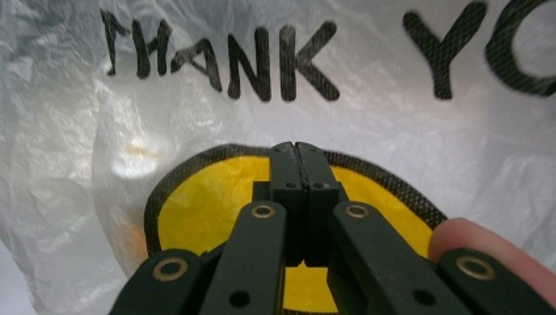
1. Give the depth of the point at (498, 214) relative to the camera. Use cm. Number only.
17.3
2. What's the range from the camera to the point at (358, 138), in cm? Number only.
18.3
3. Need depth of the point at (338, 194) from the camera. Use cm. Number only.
8.3
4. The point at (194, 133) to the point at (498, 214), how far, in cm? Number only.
19.9
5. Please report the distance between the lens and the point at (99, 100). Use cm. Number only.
19.2
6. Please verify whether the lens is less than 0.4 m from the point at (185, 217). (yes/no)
Yes
